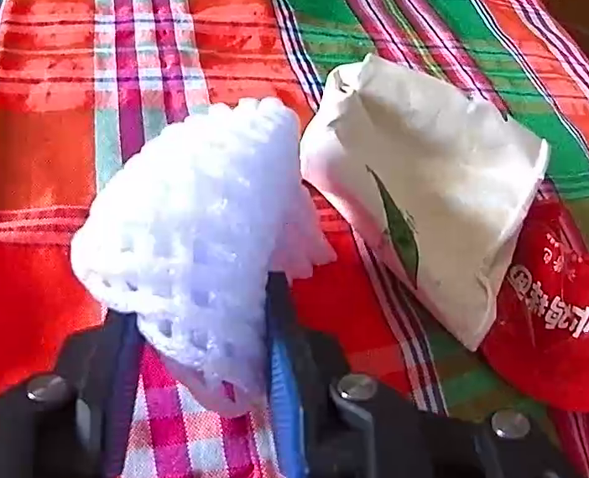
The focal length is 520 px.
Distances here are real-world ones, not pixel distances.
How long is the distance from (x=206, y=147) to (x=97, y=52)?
0.368 ft

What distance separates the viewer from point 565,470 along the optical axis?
6.5 cm

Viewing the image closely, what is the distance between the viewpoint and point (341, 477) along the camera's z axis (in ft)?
0.233

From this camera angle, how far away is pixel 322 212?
169 mm

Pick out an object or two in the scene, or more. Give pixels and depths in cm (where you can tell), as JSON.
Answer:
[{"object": "white foam fruit net", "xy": [198, 234]}, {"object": "red snack wrapper", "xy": [575, 318], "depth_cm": 16.9}, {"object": "crumpled cream paper bag", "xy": [433, 184], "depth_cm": 17.0}]

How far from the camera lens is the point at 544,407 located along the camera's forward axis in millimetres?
156

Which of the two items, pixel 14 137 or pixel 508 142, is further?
pixel 508 142

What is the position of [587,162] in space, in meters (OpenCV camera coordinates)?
(0.162, -0.034, 0.248)

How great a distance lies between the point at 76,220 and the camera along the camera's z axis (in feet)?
0.461

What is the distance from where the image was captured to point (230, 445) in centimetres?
12.1

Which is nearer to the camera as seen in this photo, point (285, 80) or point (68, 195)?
point (68, 195)

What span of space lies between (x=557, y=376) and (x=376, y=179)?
96mm

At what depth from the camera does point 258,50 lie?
210 mm

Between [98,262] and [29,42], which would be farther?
[29,42]

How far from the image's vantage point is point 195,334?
0.098 meters

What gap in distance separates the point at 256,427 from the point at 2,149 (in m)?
0.114

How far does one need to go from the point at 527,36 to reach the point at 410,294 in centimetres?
23.9

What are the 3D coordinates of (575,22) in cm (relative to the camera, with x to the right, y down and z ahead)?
(81.5, -55.2, 120.3)
